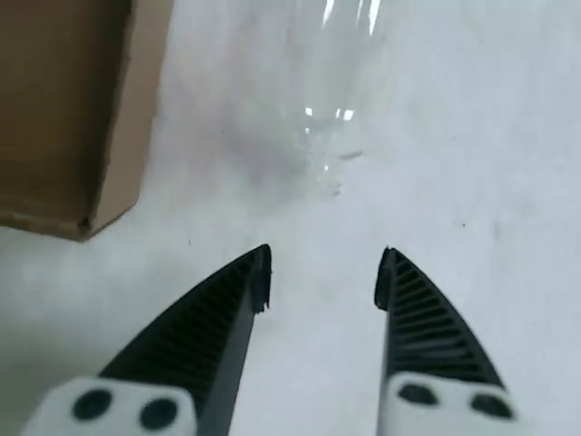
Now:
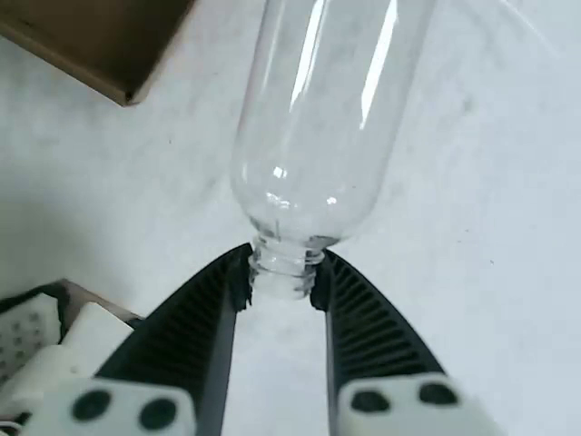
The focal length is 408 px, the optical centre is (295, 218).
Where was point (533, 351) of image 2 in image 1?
out of view
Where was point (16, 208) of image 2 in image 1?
[26, 357]
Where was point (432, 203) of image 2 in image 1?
[556, 192]
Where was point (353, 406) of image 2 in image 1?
on the gripper
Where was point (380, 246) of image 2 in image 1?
[498, 272]
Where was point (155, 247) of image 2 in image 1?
hidden
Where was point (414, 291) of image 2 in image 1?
[563, 317]
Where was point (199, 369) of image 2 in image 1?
on the gripper
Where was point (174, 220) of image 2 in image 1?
hidden
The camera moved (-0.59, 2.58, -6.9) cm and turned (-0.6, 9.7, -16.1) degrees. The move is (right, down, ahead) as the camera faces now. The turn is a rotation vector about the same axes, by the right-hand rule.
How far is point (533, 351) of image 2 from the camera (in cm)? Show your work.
Match in image 1: out of view, so can't triangulate
Estimated depth ≈ 33.1 cm
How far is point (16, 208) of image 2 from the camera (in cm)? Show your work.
Match in image 1: (26, 357)
Lens distortion: small
Without the rotation = (26, 357) rotated by (0.6, -9.7, 16.1) degrees = (-119, 271)
Parallax in x = -119 - 16 = -135 px
Pixels from centre = -119 - 295 = -414 px
Depth = (focal length · move right - pixels from centre · move ahead) / parallax = (408 · (-0.59) - (-414) · (-6.9)) / (-135) = (-240.72 - 2856.6) / (-135) = -3097.32 / (-135) = 22.9 cm
